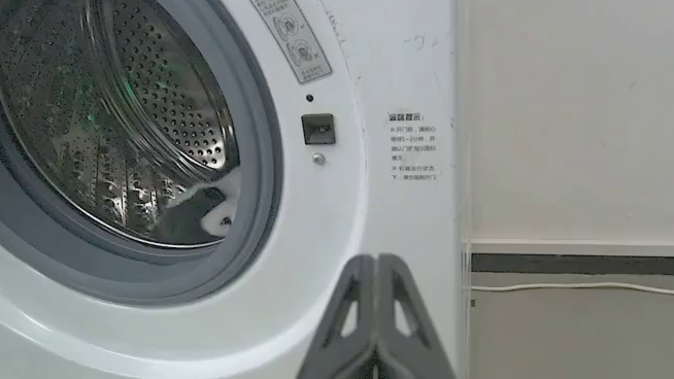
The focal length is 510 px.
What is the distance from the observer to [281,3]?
0.33m

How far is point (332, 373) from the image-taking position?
2.99 inches

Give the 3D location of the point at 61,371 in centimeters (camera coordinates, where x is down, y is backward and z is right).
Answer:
(19.4, -53.4, -29.5)

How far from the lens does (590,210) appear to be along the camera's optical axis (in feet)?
2.83

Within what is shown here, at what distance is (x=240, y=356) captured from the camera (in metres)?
0.47

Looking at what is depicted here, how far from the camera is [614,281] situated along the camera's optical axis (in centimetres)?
86.7

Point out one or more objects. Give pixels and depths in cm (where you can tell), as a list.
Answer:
- plush laundry [210, 214]: 58.7 cm
- port ring [263, 182]

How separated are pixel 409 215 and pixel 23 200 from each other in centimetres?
40.3

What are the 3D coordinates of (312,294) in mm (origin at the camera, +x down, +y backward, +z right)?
(88, -421, -20)

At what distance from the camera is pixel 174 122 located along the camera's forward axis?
0.81 meters

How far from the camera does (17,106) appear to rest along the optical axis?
0.54 meters

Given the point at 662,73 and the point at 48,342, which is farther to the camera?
the point at 662,73

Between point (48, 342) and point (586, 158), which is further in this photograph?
point (586, 158)

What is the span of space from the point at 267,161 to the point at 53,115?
0.34m

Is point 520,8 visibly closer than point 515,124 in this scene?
Yes

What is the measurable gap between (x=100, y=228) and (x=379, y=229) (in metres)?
0.36

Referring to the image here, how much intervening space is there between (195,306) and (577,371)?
0.57 metres

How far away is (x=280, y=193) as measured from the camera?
396 mm
